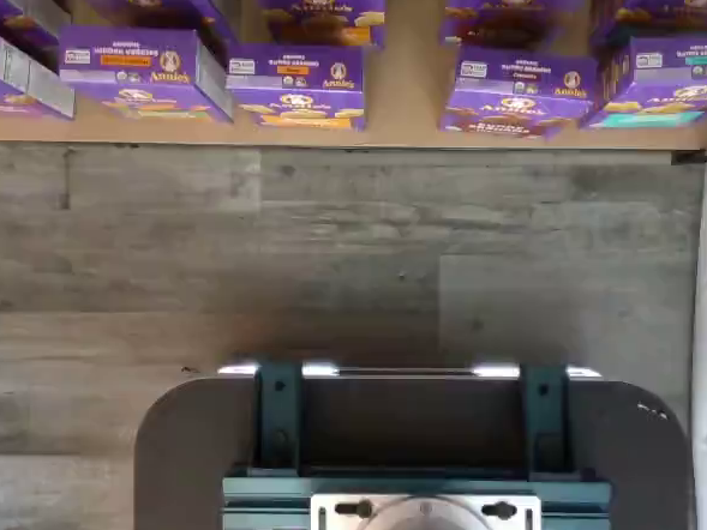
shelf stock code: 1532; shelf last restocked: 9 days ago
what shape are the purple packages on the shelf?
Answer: they're rectangular boxes.
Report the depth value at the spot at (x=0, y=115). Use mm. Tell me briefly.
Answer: Roughly 938 mm from the viewpoint.
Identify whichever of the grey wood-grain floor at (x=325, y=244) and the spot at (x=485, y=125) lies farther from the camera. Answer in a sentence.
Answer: The grey wood-grain floor at (x=325, y=244) is further away.
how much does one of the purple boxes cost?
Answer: can't tell from the photo
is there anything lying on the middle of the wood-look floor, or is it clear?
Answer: the middle of the floor is clear.
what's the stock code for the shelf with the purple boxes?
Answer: it's 1532
